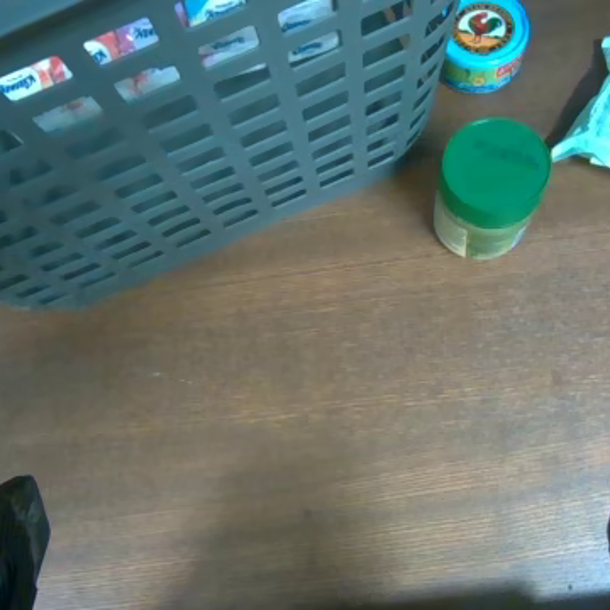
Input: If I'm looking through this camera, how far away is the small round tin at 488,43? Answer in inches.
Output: The small round tin at 488,43 sits about 16.7 in away.
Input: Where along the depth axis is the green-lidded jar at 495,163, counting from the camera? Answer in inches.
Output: Close to 13.3 in.
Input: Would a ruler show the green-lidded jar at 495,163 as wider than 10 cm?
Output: no
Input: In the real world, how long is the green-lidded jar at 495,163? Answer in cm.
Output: Approximately 9.7 cm.
